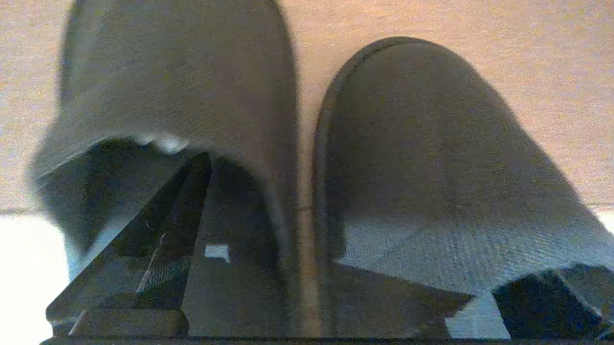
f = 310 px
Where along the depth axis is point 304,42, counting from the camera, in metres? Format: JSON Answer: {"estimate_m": 0.17}
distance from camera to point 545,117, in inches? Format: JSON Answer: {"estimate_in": 7}
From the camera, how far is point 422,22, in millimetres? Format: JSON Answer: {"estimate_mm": 177}
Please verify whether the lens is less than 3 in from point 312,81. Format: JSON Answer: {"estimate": false}
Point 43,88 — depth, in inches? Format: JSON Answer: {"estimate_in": 6}
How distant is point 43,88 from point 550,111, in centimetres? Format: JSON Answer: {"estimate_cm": 27}
